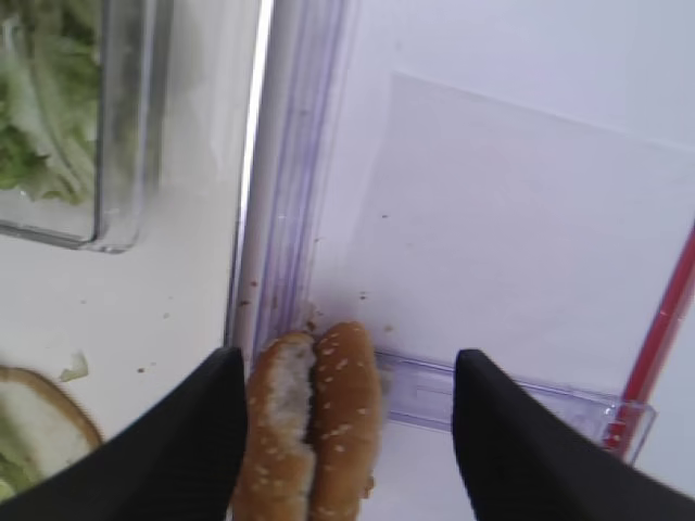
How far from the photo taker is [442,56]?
0.673 ft

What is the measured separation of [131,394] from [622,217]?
245mm

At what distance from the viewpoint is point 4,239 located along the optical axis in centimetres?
25.0

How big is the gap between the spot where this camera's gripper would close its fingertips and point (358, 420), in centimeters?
6.6

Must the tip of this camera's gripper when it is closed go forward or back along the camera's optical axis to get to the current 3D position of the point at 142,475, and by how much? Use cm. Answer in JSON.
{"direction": "back", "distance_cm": 4.9}

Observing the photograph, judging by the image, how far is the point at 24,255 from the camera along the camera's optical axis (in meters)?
0.25

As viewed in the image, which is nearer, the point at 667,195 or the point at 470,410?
the point at 470,410

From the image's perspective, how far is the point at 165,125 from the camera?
22.3 centimetres

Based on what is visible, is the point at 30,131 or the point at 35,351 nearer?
the point at 30,131

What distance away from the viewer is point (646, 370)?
9.39 inches

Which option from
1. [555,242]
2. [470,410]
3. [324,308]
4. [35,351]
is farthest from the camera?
[35,351]

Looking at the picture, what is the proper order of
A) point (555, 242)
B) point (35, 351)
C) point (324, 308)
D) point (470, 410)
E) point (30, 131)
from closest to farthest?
point (470, 410) → point (30, 131) → point (555, 242) → point (324, 308) → point (35, 351)

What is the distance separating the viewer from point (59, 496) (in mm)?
65

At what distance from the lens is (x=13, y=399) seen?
0.26m

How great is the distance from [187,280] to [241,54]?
104 millimetres

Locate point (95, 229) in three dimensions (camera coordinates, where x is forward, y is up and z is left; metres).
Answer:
(0.200, 0.005, 0.096)

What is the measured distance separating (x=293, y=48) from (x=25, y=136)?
0.347ft

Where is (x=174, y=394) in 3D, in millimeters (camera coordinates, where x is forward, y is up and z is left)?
(95, -27, 31)

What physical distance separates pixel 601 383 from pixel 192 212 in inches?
7.86

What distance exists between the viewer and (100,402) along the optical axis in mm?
275

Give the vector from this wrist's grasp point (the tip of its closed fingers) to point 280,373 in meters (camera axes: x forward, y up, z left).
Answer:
(0.068, -0.013, 0.025)

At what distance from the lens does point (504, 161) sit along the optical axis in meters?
0.21

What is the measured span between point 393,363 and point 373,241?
0.06 metres

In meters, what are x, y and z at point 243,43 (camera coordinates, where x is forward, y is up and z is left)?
(0.209, 0.079, 0.042)

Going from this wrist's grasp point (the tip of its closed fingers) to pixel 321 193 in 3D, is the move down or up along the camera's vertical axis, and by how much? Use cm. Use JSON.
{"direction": "up", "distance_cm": 5.5}

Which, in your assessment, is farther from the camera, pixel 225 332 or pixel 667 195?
pixel 225 332

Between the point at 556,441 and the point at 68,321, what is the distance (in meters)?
0.25
